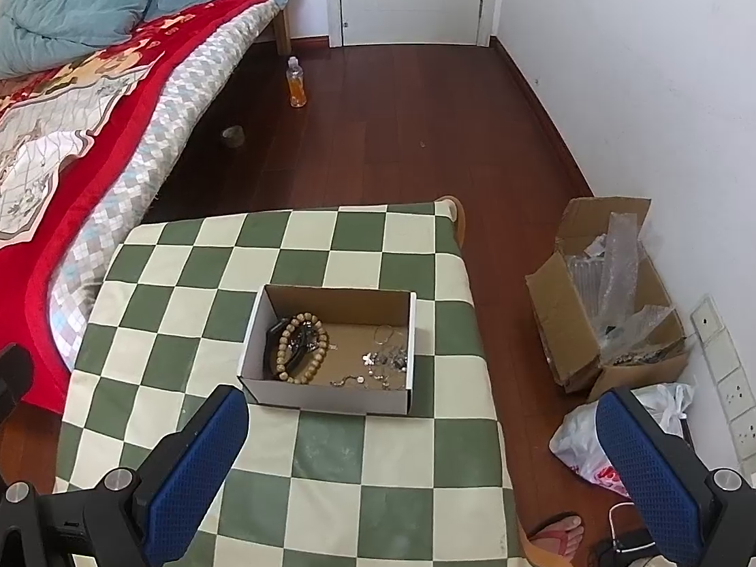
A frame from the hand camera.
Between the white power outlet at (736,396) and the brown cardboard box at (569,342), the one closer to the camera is the white power outlet.
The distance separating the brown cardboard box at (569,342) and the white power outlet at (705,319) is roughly 31.1 centimetres.
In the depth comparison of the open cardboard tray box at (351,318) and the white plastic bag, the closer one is the open cardboard tray box.
